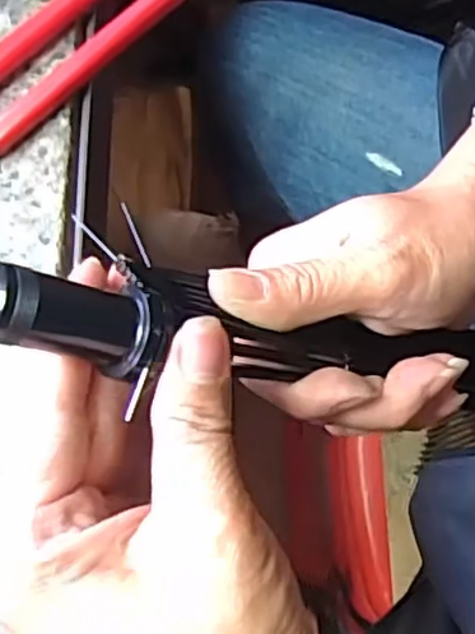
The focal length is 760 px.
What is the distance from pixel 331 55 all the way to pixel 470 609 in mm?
315

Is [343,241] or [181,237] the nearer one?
[343,241]

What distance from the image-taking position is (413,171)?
0.438m

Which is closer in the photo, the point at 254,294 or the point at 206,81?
the point at 254,294

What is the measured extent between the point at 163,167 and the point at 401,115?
0.606 meters

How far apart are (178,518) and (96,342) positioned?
0.046 metres

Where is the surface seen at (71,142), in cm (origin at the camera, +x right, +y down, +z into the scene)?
(-6.9, -7.2, 31.2)

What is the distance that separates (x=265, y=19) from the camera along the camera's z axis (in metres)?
0.475

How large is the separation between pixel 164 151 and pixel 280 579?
90.4 cm

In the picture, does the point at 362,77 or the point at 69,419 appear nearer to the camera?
the point at 69,419

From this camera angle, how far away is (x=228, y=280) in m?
0.216

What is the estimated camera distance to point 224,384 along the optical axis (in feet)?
0.626

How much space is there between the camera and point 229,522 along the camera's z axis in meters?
0.169

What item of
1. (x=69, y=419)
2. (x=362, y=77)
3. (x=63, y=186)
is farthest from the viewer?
(x=362, y=77)

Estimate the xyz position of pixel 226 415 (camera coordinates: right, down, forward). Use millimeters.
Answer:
(-3, 25, 189)

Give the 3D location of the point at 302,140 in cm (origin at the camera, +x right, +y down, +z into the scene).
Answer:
(3.9, -10.7, 46.2)

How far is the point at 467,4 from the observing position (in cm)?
105.2

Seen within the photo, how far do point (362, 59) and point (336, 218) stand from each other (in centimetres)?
24.5

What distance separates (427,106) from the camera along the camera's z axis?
43.7 cm

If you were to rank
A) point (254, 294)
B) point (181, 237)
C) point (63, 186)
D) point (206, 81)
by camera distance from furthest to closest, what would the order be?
point (206, 81) → point (181, 237) → point (63, 186) → point (254, 294)

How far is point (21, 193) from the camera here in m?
0.306

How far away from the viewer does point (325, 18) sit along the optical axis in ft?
1.553

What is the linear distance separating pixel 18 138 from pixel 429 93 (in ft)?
0.811
